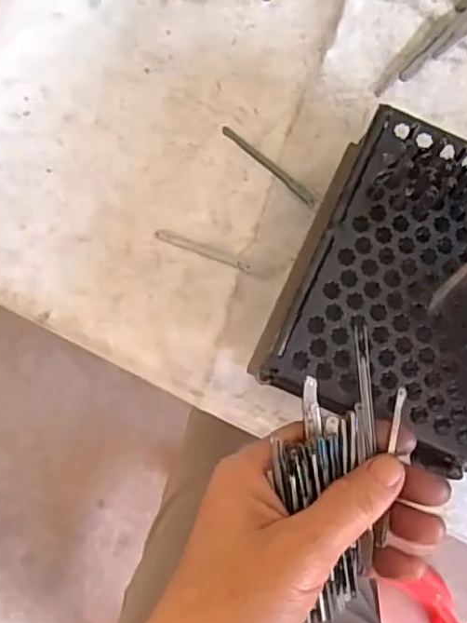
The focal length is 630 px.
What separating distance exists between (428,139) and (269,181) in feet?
0.302

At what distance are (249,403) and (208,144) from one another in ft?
0.483

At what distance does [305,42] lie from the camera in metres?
0.370

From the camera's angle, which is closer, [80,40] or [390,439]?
[390,439]

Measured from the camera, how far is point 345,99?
1.204 feet

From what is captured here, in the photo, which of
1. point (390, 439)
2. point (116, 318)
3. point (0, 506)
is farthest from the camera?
point (0, 506)

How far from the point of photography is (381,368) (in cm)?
28.2

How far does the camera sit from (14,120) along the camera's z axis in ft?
1.187

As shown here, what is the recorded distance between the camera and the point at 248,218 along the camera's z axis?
35.3 centimetres

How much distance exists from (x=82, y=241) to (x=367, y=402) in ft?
0.591

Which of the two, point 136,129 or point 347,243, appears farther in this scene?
point 136,129

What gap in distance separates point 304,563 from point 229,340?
146mm

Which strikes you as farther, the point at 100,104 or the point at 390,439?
the point at 100,104

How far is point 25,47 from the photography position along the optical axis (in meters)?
0.367

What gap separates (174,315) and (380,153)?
0.136m

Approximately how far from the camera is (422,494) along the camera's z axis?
0.844ft

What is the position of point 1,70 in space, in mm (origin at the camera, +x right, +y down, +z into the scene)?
(-129, -134, 364)

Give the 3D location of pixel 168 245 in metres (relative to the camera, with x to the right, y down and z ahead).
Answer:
(-0.035, -0.036, 0.353)

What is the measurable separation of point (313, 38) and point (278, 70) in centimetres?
2.9

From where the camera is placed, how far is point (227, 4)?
378 millimetres

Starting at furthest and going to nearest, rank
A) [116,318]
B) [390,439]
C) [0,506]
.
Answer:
1. [0,506]
2. [116,318]
3. [390,439]

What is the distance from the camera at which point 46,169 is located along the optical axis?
358 mm

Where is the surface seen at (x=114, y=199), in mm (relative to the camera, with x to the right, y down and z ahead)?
(-65, -62, 358)
